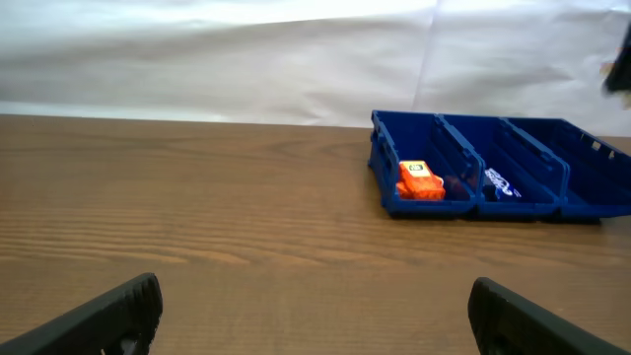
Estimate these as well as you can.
Relative to the TCP, is the blue packet at [500, 192] off to the right? yes
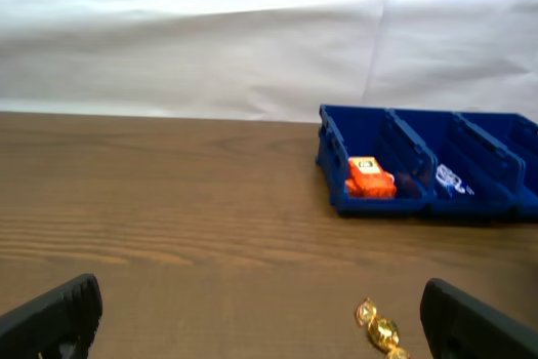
Relative to the TCP, is the gold candy at [382, 328] off to the right? yes
